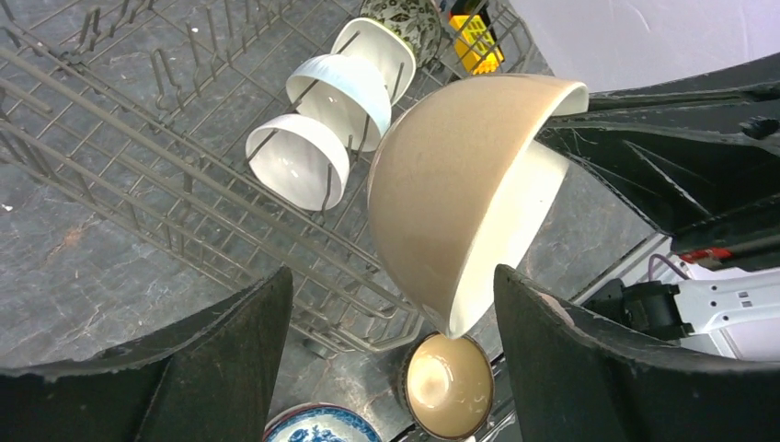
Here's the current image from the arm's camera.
1. narrower than 0.2 m, the plain white bowl seen at x=296, y=154? Format: JSON
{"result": true}
2. How distant is the blue-and-white bowl seen at x=323, y=423 from the plain white bowl seen at x=296, y=154 in meters? Round it. Format: JSON
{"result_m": 0.27}
3. Who is nearer to the camera, the dish rack seen at x=142, y=80 or the blue-and-white bowl seen at x=323, y=423? Format: JSON
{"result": "blue-and-white bowl"}
